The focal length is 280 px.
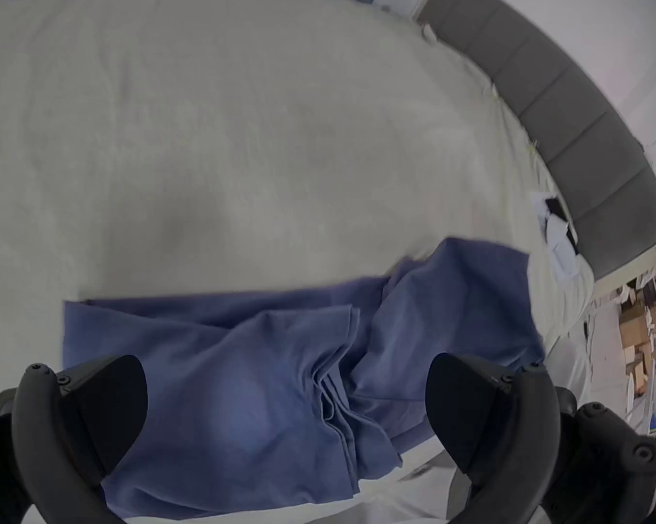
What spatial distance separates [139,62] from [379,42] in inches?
20.35

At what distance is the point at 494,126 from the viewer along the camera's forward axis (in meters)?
0.531

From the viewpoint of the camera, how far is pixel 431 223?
0.325 meters

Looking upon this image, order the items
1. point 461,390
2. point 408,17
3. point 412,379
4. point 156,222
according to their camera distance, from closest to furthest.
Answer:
1. point 461,390
2. point 156,222
3. point 412,379
4. point 408,17

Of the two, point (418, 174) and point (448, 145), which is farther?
point (448, 145)

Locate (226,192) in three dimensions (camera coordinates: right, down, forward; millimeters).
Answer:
(-89, -61, 226)

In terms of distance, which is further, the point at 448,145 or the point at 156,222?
the point at 448,145

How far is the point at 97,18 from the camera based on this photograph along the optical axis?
0.215m

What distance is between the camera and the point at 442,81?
0.521 m

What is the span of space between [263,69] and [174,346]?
13.80 inches

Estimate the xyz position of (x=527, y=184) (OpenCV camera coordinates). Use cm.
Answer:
(46.5, -15.6, 51.2)

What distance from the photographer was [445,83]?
520 mm

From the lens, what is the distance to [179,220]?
199 millimetres

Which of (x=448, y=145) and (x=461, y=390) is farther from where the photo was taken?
(x=448, y=145)

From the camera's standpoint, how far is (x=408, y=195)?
0.324 m

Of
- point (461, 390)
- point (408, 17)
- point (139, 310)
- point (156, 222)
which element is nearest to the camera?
point (461, 390)

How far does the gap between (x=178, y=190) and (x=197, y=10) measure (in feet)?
1.379

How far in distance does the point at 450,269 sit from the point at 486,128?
45.5 centimetres

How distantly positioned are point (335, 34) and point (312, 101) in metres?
0.282

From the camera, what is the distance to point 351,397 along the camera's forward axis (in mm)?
198

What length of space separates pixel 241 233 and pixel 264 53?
0.979ft

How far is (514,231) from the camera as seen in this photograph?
412 millimetres

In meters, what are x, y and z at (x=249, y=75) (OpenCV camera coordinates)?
(-0.096, -0.240, 0.287)
